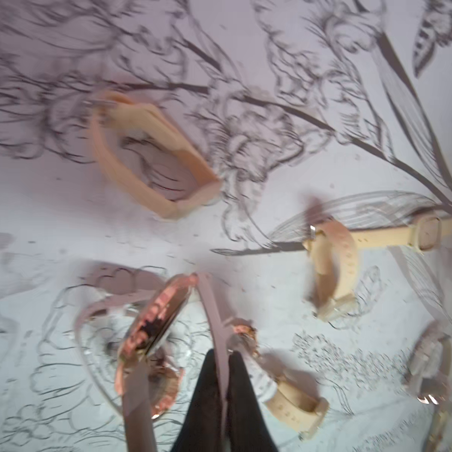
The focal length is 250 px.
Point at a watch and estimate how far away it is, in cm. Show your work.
Location: (128, 115)
Endpoints: (116, 183), (176, 127)
Size in the image = √((176 − 116)² + (183 − 127)²) = 82 px
Actual size ≈ 4.3 cm
Depth = focal length × actual size ÷ size in the image = 250 × 4.3 ÷ 82 = 13.1 cm
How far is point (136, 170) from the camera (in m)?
0.145
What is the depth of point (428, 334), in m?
0.266
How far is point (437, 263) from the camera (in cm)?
25.5
